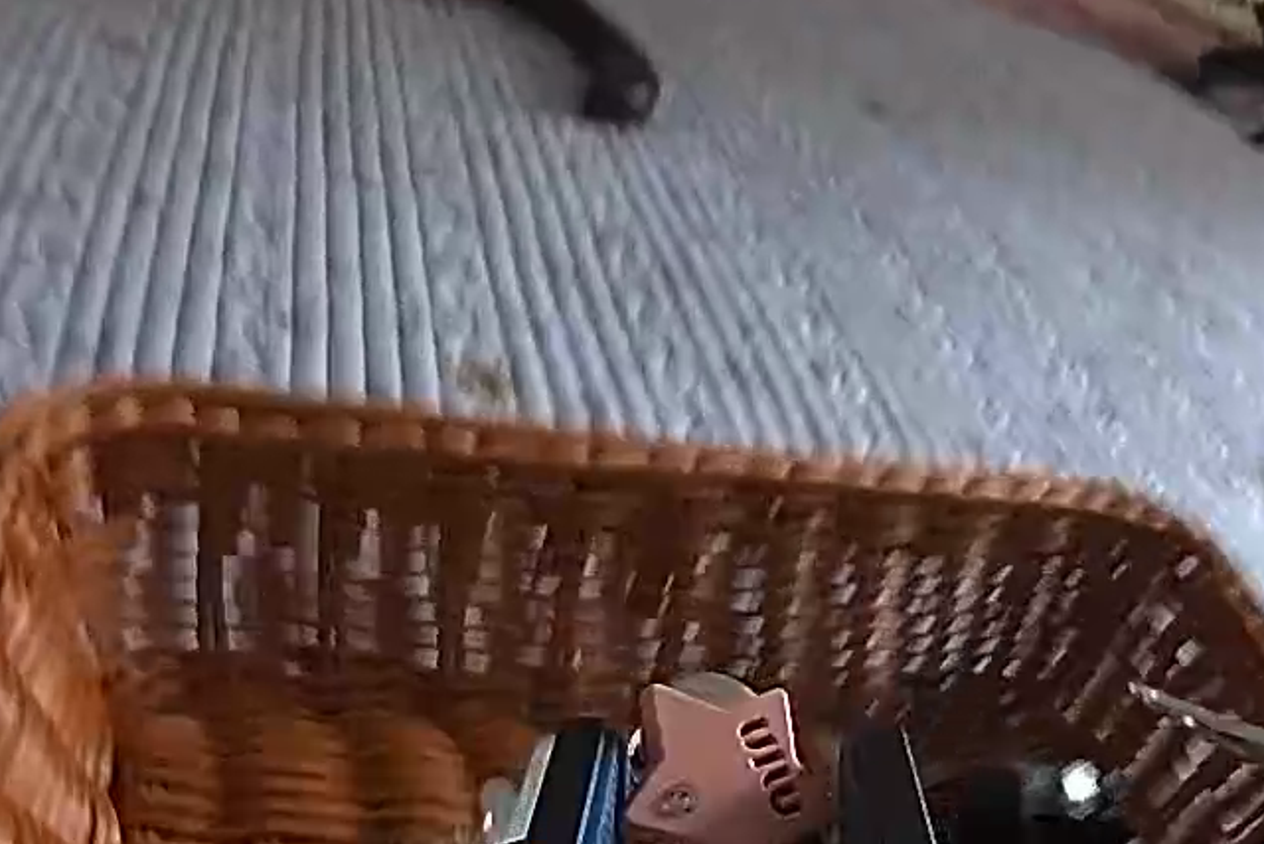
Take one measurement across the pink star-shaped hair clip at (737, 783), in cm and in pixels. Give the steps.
Real size ≈ 2.1 cm
Endpoints: (642, 707), (802, 836)
Size in the image = sqrt((802 - 642)^2 + (836 - 707)^2) = 206 px
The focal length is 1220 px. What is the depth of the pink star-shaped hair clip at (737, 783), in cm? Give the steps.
Distance from the camera = focal length * real size / size in the image = 1220 * 2.1 / 206 = 12.4 cm
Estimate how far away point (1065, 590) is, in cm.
30.0
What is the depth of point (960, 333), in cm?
49.1
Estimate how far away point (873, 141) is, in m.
0.634
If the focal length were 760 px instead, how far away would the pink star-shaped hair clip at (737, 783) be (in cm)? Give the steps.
Distance from the camera = focal length * real size / size in the image = 760 * 2.1 / 206 = 7.7 cm
